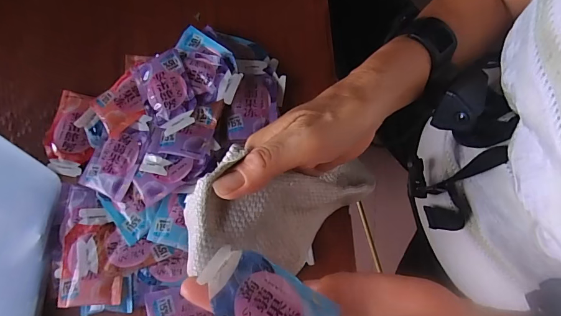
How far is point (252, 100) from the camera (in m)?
0.321
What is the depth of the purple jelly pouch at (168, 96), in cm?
31.8
